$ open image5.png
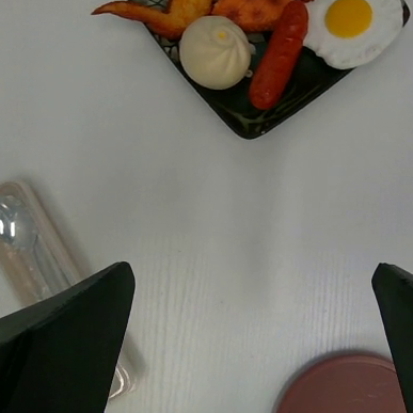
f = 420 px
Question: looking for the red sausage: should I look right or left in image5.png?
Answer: Right

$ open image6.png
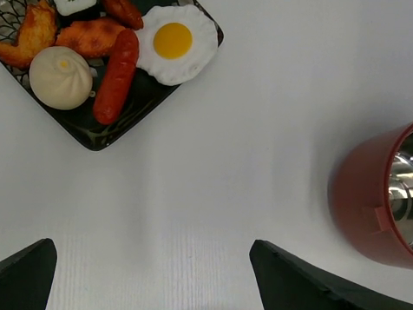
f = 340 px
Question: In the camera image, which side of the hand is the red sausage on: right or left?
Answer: Left

